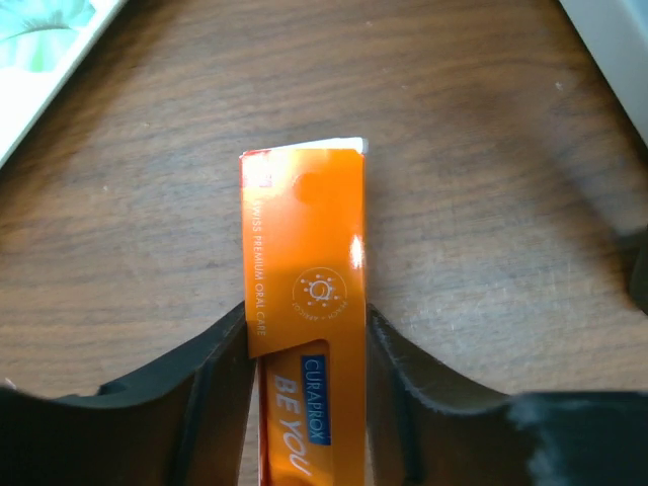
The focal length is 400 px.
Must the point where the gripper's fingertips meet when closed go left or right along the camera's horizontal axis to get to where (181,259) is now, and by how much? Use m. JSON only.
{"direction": "left", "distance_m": 0.049}

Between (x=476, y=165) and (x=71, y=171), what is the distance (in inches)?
5.98

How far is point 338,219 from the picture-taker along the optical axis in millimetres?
112

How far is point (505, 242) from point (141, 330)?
145 millimetres

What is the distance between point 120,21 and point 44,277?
0.102m

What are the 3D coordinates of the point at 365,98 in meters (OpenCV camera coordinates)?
(0.012, -0.053, 0.142)

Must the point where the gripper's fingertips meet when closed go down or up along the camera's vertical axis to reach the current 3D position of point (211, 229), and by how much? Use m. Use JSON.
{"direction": "up", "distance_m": 0.031}

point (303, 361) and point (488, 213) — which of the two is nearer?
point (303, 361)

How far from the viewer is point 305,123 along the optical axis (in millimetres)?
144

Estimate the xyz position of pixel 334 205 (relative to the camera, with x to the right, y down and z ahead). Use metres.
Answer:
(0.001, -0.012, 0.111)

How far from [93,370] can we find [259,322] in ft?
0.299

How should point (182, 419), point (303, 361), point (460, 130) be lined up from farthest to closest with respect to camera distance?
point (460, 130) > point (303, 361) > point (182, 419)

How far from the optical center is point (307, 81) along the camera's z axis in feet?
0.465

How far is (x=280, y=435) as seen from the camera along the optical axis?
0.435 feet

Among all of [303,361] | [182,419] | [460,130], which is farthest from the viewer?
[460,130]

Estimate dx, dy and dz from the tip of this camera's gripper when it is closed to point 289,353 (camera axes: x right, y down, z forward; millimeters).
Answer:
(-5, 9, -26)

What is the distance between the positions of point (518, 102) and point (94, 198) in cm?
16.2

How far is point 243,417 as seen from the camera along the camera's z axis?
11.1 centimetres

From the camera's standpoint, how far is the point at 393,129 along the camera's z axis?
0.143 m

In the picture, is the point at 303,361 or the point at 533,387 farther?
the point at 533,387

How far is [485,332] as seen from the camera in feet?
0.497

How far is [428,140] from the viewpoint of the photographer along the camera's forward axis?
0.143m

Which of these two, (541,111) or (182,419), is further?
(541,111)

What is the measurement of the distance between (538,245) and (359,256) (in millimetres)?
77

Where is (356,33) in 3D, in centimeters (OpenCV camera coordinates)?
(0.9, -7.5, 13.9)

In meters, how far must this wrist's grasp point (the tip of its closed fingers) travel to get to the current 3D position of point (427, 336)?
0.047

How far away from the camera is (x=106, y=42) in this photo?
14.2 centimetres
